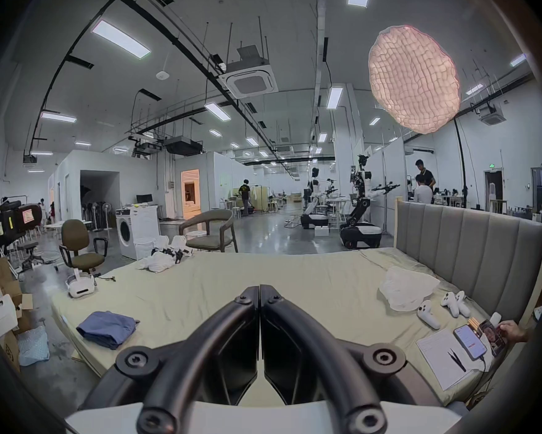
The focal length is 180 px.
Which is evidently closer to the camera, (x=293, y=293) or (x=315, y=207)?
(x=293, y=293)

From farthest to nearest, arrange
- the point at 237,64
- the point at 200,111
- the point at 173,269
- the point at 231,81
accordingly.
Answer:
the point at 200,111 → the point at 231,81 → the point at 237,64 → the point at 173,269

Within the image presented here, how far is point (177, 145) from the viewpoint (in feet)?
20.792

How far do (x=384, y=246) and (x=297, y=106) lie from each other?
688.6cm

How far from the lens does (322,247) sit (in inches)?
115.85

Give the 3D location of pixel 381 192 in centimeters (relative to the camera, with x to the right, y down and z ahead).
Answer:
(172.4, -36.7, 238.7)

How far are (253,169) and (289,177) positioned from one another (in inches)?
68.66

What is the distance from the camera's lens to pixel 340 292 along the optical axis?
701 millimetres

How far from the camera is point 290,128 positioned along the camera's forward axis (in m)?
8.246

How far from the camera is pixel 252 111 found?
23.723 feet

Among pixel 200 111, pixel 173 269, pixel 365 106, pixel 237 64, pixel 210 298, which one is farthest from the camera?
pixel 365 106

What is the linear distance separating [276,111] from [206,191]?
16.147 feet

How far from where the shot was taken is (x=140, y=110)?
5.363 m

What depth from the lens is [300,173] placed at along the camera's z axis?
26.155 feet

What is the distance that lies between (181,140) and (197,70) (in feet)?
9.617

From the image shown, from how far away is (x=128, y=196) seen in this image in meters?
5.776

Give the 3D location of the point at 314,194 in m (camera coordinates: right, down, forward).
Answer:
(1.090, -0.557, 4.247)

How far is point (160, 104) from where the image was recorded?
5.466m

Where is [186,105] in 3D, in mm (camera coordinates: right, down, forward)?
(-3451, -4617, 5707)

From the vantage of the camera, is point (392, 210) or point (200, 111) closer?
point (392, 210)

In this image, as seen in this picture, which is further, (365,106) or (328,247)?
(365,106)

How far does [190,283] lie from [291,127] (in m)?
9.017

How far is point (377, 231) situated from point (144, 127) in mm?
9517
